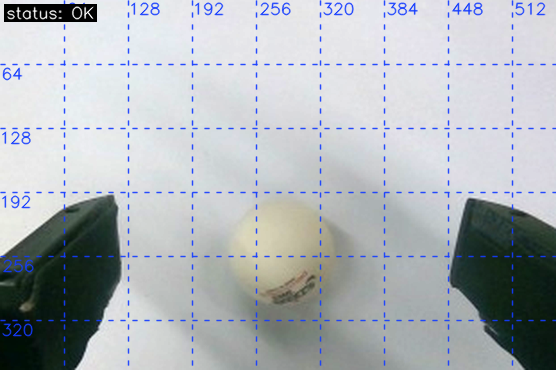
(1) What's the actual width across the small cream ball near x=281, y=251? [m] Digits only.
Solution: 0.038
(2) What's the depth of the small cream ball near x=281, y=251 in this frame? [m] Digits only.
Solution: 0.134
